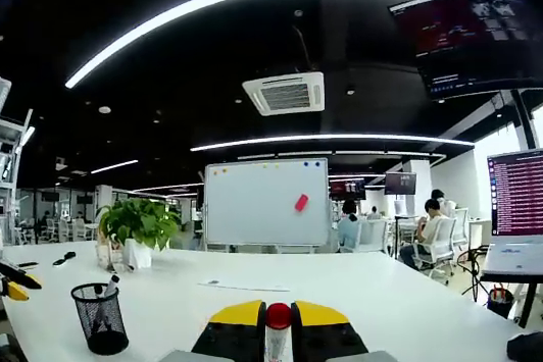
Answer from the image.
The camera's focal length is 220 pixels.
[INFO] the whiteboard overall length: 90 centimeters
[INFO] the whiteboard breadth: 58 centimeters
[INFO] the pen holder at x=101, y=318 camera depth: 21 centimeters
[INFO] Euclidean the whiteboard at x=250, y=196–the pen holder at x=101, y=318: 134 centimeters
